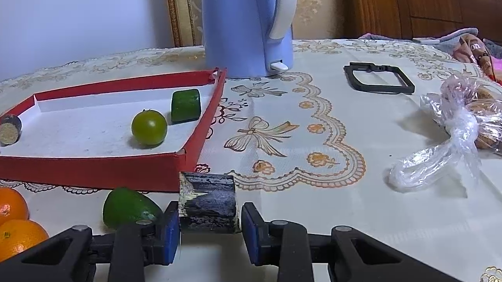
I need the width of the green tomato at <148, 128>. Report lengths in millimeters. 34 mm
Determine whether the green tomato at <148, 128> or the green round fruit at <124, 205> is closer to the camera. The green round fruit
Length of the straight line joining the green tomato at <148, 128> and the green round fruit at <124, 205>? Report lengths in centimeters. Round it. 12 cm
